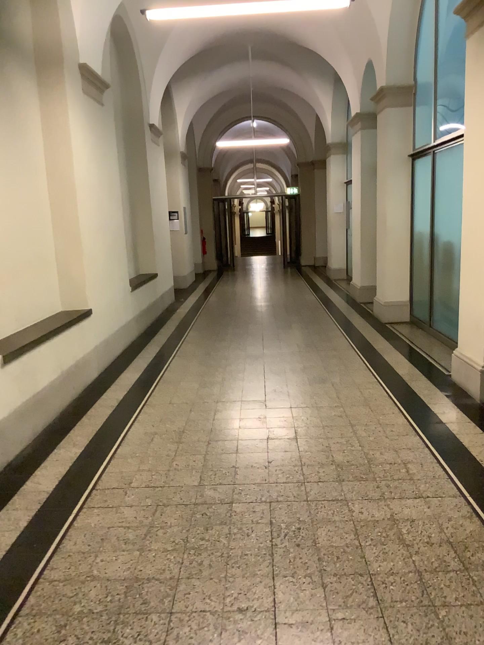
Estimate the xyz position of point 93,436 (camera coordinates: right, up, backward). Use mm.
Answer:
(-1062, -867, -3852)

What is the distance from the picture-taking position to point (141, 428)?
12.9 ft

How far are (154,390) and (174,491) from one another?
184cm

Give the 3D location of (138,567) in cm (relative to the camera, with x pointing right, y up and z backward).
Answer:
(-45, -111, -235)

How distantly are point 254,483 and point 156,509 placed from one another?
0.57 m

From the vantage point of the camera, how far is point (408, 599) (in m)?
2.08

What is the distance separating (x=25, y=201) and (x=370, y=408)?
10.6 feet

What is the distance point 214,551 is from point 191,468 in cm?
87

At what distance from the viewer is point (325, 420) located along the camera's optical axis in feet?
12.9

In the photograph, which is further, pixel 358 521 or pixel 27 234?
pixel 27 234

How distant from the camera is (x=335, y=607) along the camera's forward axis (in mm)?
2066

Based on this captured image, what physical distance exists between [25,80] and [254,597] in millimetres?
4287

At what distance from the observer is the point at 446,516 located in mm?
2627

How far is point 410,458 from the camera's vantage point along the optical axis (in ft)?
10.6

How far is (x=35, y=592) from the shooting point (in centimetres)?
224

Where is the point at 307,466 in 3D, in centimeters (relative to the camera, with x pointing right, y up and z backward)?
(40, -91, -323)

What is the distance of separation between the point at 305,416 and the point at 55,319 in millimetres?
2275

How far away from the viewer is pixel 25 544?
101 inches

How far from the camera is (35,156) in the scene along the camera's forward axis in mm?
4504
